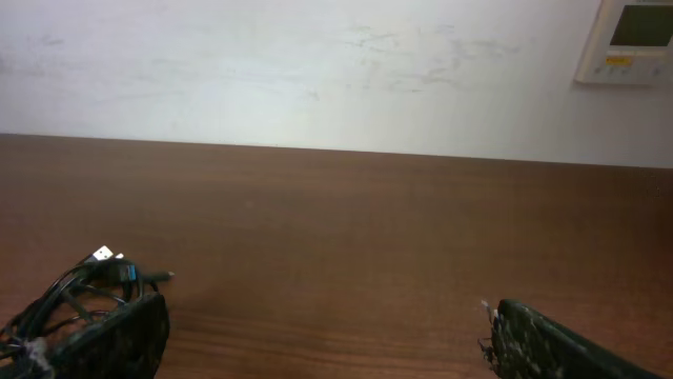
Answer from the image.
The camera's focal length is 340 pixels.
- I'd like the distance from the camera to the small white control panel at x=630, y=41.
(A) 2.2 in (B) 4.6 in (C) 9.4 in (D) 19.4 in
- D
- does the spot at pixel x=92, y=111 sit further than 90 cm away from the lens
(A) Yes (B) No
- B
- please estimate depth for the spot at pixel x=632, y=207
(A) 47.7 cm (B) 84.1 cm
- A
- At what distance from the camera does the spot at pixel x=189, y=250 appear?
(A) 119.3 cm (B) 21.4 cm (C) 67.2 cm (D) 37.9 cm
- D
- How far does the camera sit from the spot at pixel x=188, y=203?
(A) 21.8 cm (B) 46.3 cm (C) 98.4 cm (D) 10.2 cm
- B
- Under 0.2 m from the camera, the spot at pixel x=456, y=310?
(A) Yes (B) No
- B
